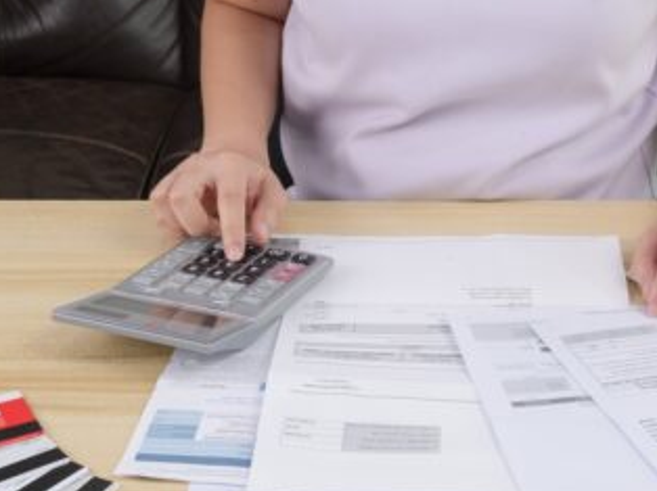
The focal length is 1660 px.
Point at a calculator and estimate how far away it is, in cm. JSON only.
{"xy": [204, 295], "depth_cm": 101.0}
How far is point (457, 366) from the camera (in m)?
0.968
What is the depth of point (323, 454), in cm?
88.9
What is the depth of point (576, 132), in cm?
124.0
